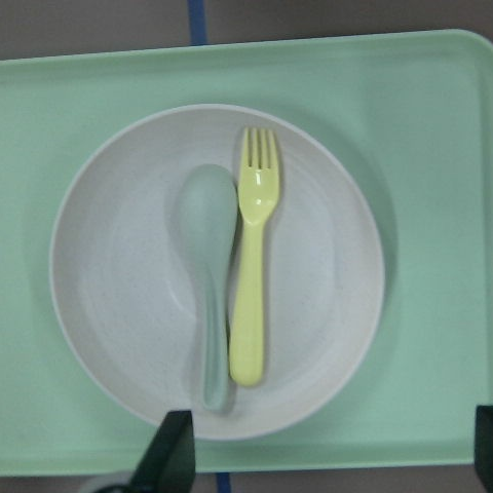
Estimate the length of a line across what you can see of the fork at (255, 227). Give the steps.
Physical span ≈ 16.2 cm
Opposite edges: (241, 384), (264, 128)
Span in the image = sqrt((264 - 241)^2 + (384 - 128)^2) = 257 px
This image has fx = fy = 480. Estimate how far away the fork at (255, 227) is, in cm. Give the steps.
Distance from the camera = focal length * physical span / span in the image = 480 * 16.2 / 257 = 30.3 cm
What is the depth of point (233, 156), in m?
0.296
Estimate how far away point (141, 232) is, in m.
0.305
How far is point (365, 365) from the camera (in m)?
0.312
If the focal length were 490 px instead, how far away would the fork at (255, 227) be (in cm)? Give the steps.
Distance from the camera = focal length * physical span / span in the image = 490 * 16.2 / 257 = 30.9 cm
